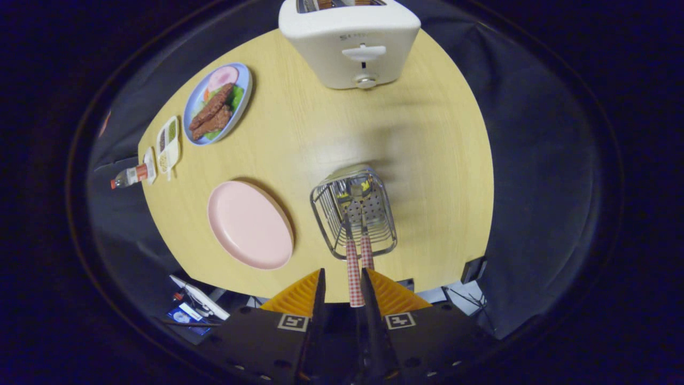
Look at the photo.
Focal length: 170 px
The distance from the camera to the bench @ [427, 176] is 25.3cm.
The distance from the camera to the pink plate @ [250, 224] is 29.6cm.
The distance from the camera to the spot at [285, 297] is 8.5cm.
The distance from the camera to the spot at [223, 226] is 30.0cm.
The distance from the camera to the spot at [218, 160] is 26.8cm.
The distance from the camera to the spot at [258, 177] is 27.2cm.
